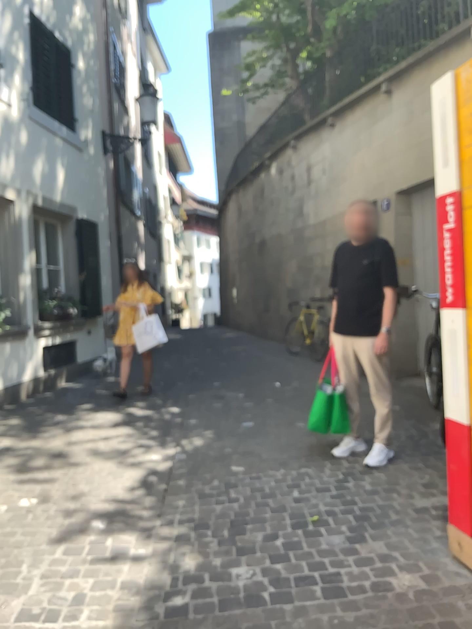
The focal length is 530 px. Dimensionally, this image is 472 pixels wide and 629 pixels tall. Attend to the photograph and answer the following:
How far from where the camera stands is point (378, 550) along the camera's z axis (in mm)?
2547

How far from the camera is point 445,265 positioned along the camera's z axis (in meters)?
2.32

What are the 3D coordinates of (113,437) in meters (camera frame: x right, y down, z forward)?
(-1.12, 1.13, 4.83)

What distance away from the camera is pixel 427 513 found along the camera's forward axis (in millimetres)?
2881

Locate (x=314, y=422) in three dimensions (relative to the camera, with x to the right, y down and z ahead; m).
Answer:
(0.60, 0.84, 4.08)

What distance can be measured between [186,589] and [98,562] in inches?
20.7

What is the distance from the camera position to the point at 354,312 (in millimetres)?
3754

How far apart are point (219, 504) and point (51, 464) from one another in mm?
1564

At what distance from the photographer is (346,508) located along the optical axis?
303 centimetres

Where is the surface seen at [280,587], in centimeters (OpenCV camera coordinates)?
(19, 119, 231)

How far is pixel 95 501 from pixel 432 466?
2.23 metres

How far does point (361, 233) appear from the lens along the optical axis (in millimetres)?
3785

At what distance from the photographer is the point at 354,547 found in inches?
102

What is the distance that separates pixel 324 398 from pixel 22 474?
7.57ft

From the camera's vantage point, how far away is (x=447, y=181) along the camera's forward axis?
7.42 ft

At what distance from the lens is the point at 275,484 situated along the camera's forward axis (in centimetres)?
347

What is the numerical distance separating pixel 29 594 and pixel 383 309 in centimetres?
271
